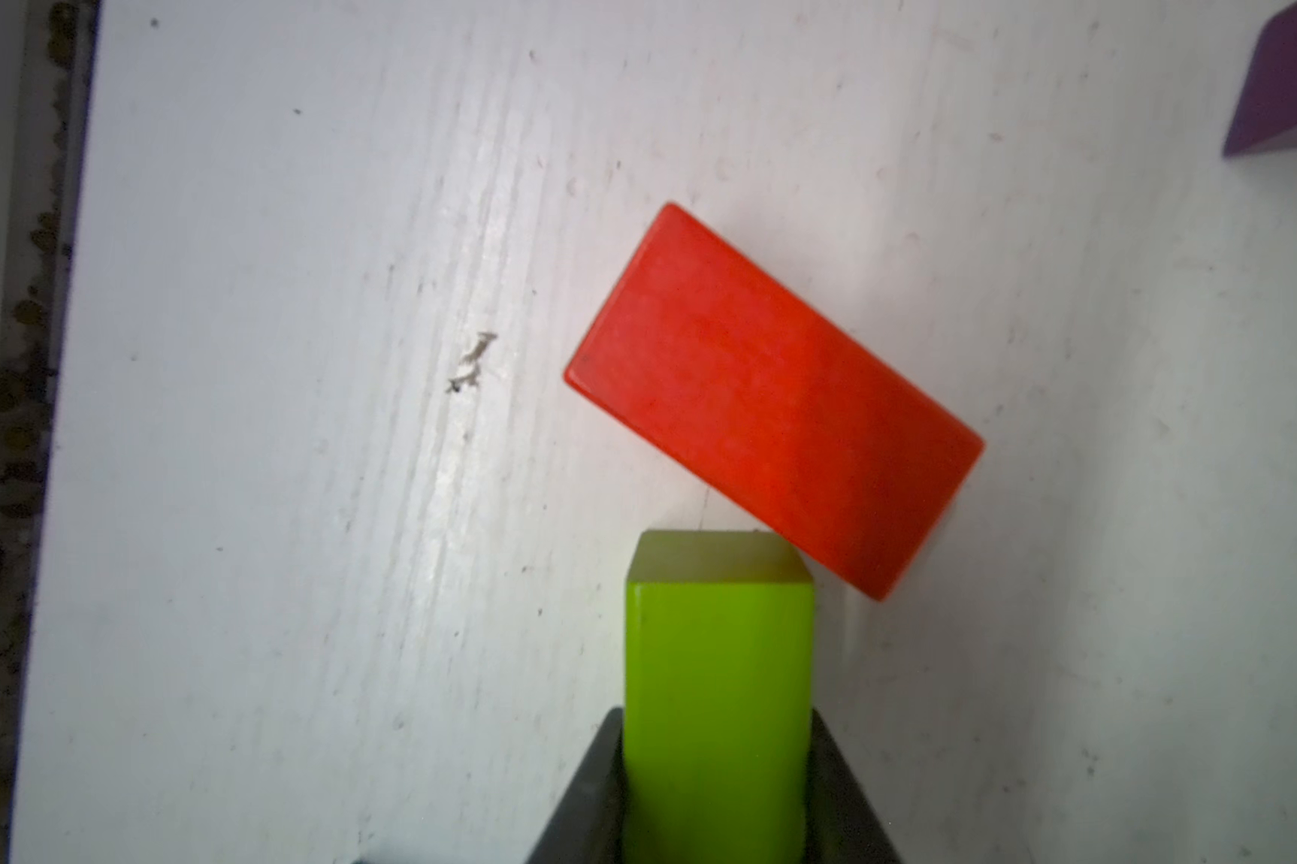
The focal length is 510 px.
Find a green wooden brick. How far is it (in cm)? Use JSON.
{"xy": [718, 590], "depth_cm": 7.6}
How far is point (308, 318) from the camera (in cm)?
9.8
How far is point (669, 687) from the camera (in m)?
0.076
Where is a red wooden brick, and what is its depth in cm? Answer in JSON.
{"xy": [708, 358], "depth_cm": 7.4}
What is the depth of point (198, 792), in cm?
10.5
